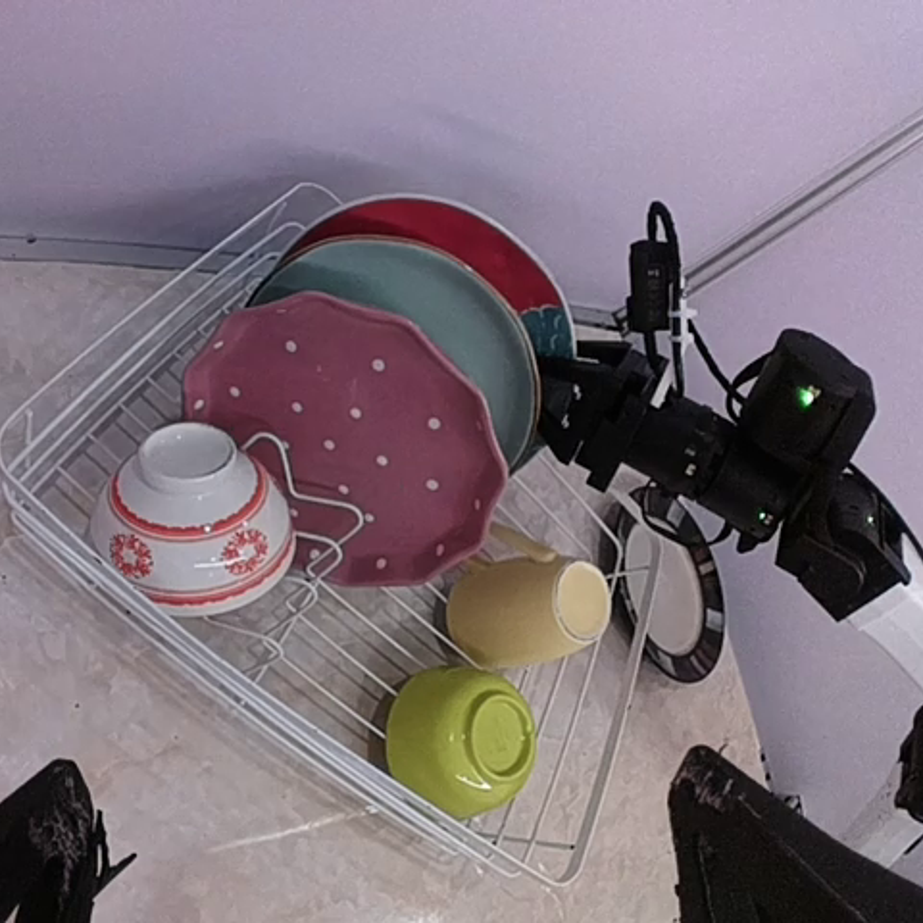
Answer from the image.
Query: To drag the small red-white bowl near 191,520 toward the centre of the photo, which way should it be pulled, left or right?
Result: right
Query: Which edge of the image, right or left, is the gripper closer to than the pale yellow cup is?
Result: left
